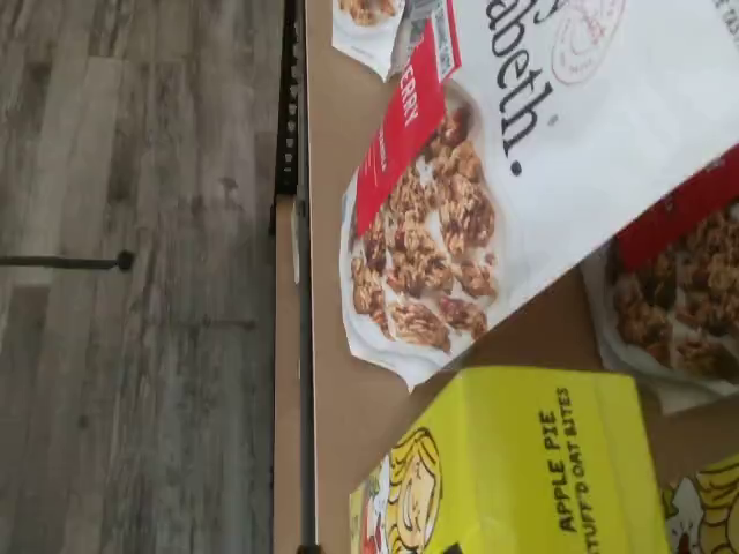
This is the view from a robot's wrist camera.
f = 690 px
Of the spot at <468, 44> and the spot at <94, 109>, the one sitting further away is the spot at <94, 109>.
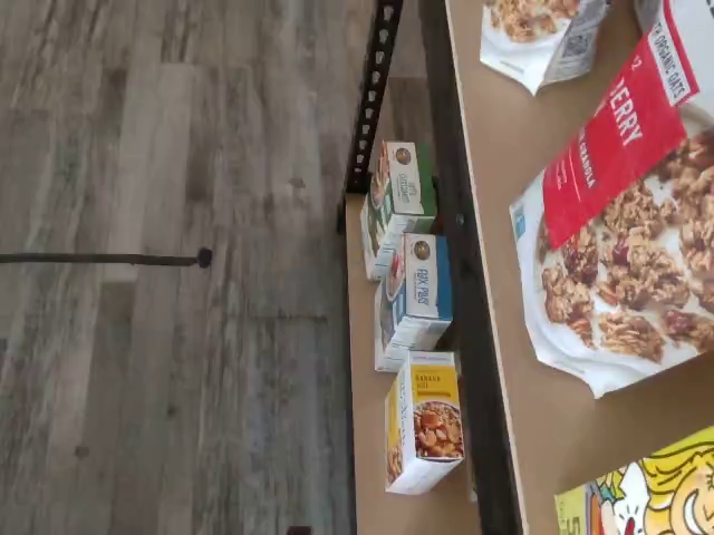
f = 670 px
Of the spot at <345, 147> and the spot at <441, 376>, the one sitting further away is the spot at <345, 147>.
